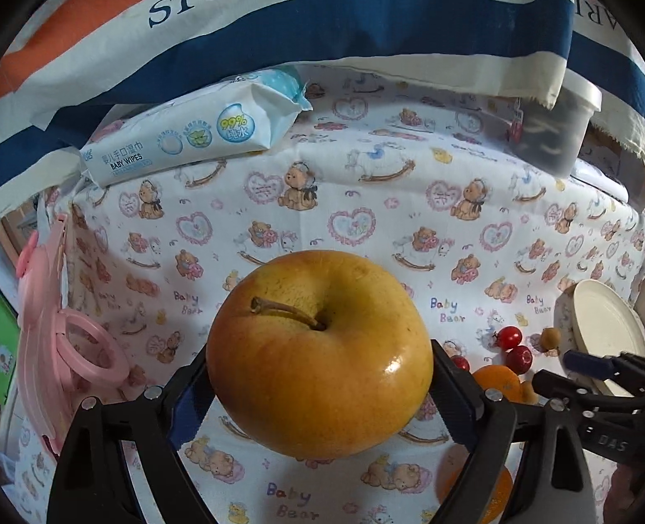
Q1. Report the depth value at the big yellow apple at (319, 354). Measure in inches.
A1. 2.8in

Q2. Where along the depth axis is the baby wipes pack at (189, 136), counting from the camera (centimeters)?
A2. 13.7cm

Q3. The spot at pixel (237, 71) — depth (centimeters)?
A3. 15.0cm

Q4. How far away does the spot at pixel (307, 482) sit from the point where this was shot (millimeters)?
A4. 123mm

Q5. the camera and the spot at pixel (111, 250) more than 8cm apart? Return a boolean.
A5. True

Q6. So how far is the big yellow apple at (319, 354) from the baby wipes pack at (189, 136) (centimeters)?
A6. 15.4cm

